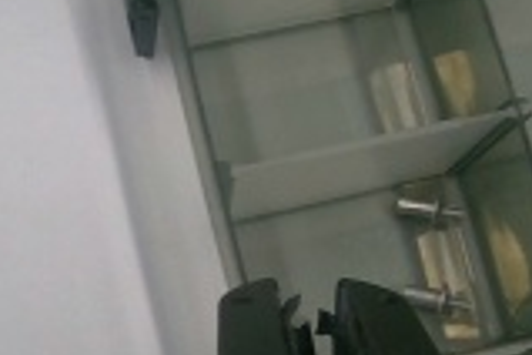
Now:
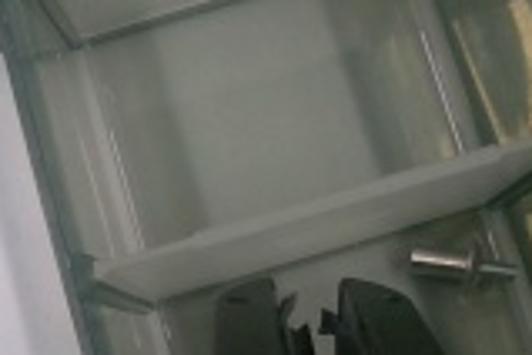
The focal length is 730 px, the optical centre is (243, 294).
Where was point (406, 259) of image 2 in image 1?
[394, 205]
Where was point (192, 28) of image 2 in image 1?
[257, 47]
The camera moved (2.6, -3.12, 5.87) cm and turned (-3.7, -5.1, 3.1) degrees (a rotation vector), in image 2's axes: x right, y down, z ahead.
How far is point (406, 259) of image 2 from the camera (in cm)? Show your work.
Same point in image 1: (394, 205)
Lens distortion: small
Corrected for the turn = (394, 205) rotated by (3.7, 5.1, -3.1) degrees = (459, 144)
Parallax in y = 144 - 259 = -115 px
Pixels from centre = 144 - 294 = -150 px
Depth = (focal length · move down - pixels from centre · move ahead) / parallax = (730 · (-3.12) - (-150) · 5.87) / (-115) = (-2277.6 - (-880.5)) / (-115) = -1397.1 / (-115) = 12.1 cm
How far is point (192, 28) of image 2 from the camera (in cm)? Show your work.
Same point in image 1: (257, 47)
Lens distortion: small
Corrected for the turn = (257, 47) rotated by (3.7, 5.1, -3.1) degrees = (308, -10)
Parallax in x = 308 - 192 = 116 px
Pixels from centre = 308 - 243 = 65 px
Depth = (focal length · move right - pixels from centre · move ahead) / parallax = (730 · 2.6 - 65 · 5.87) / 116 = (1898 - 381.55) / 116 = 1516.45 / 116 = 13.1 cm
